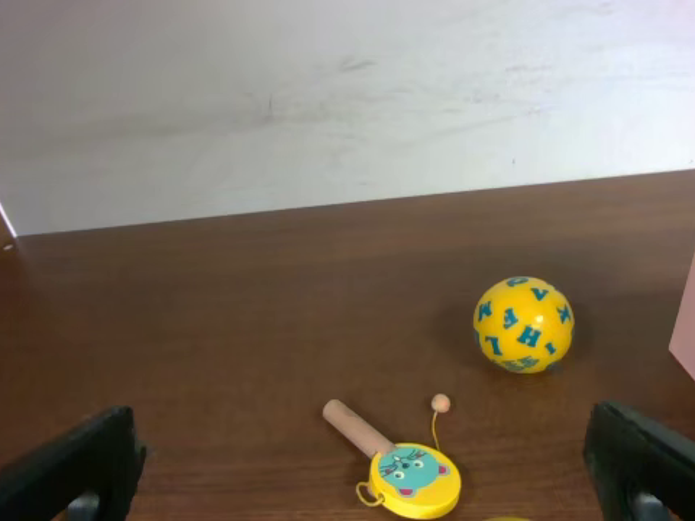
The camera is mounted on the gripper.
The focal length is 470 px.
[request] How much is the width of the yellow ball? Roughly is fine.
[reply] Roughly 67 mm.
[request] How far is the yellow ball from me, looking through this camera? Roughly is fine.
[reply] Roughly 314 mm.
